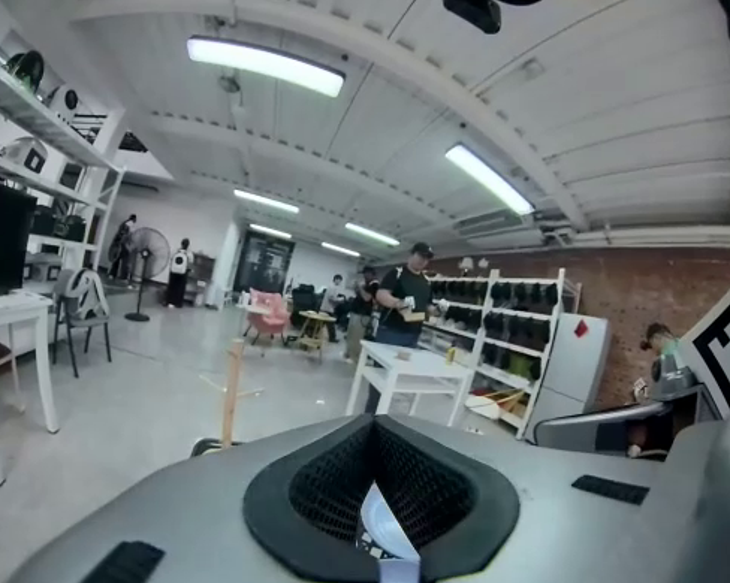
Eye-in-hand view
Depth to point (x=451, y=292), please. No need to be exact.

373cm.

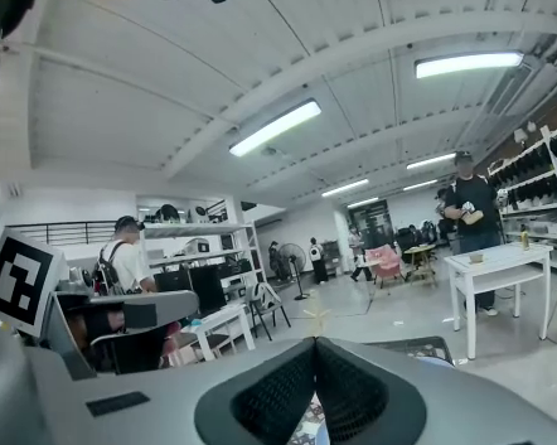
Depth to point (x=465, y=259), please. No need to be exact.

111cm.

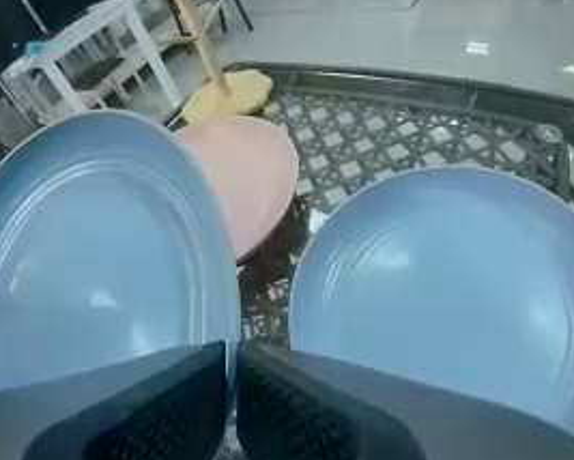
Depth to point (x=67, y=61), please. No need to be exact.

211cm.

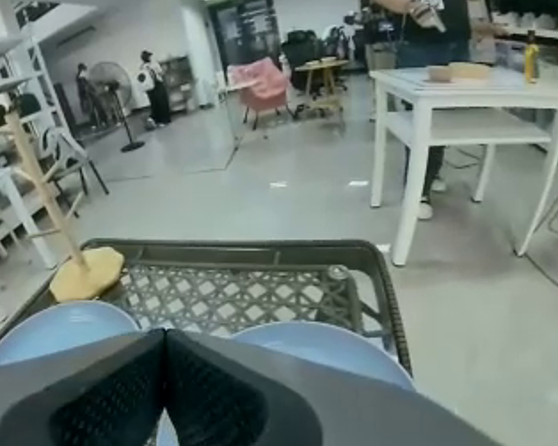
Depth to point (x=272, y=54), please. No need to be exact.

543cm.

